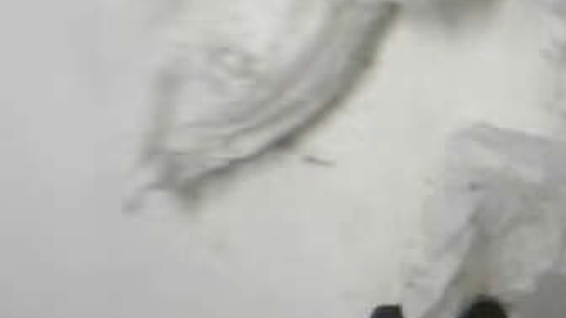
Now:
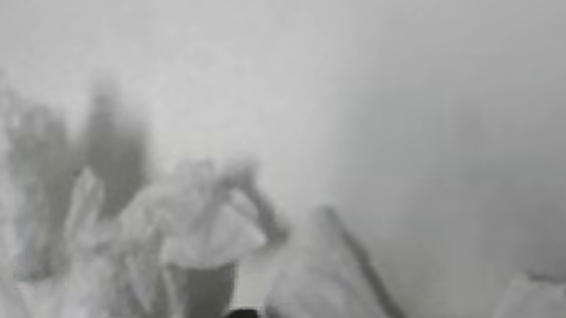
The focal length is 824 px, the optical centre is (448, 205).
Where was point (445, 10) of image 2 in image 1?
out of view
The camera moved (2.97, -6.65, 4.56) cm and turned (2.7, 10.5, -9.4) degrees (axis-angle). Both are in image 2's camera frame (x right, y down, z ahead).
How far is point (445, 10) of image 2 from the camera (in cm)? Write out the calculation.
Same point in image 1: out of view, so can't triangulate
Depth by eye ≈ 11.9 cm
